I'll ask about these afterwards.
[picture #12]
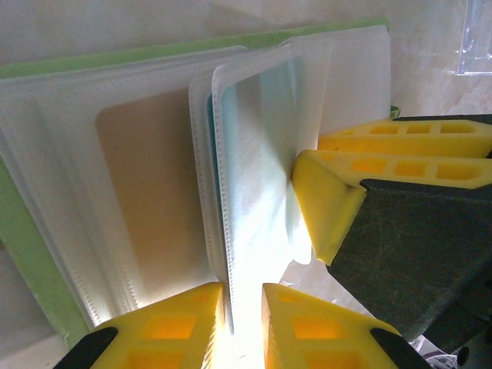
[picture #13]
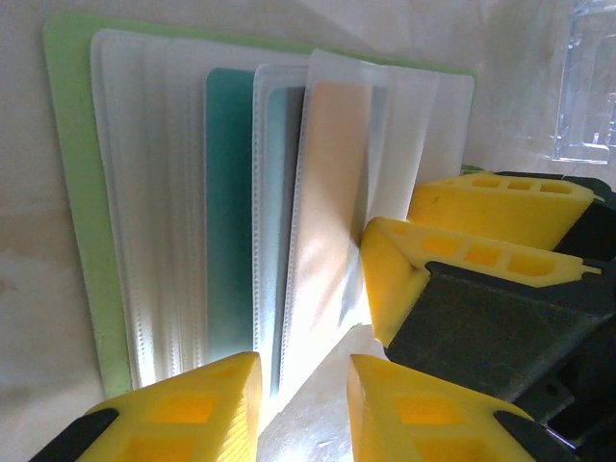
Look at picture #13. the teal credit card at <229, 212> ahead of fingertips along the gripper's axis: 2.1 cm.
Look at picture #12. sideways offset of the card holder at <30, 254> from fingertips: 5.0 cm left.
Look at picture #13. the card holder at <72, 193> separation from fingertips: 6.6 cm.
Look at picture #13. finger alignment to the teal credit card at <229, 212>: 1.9 cm left / 3.4 cm up.
